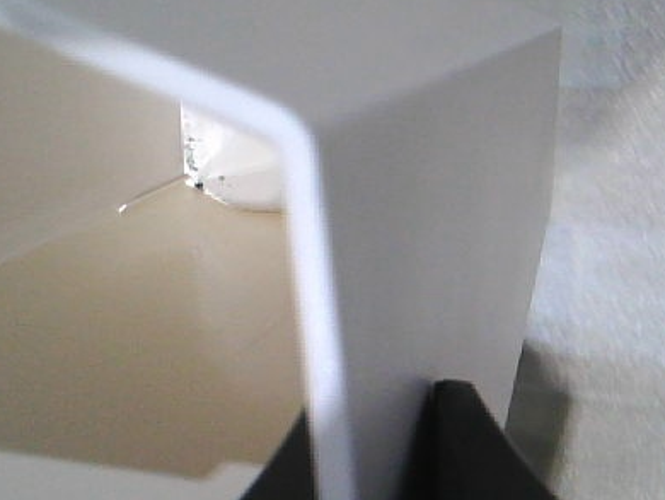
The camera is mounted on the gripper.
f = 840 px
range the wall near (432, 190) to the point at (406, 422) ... 2.9 cm
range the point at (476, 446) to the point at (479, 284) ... 9.1 cm
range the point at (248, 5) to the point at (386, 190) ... 3.7 cm
